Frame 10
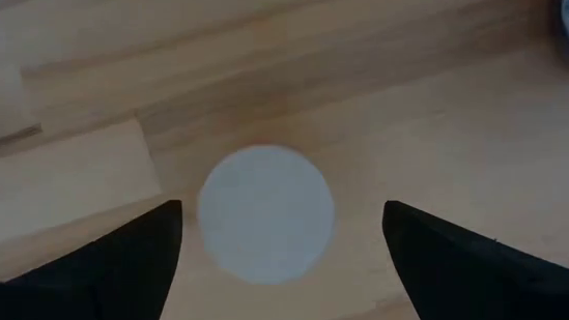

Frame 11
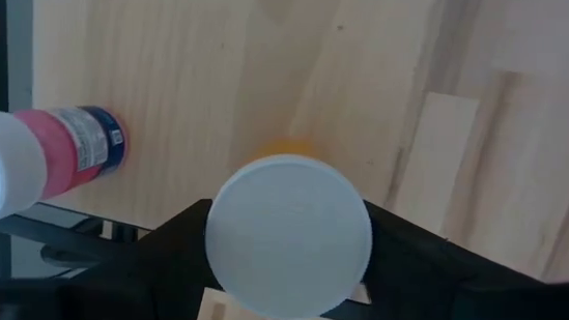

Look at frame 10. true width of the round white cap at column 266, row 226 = 1.7 inches
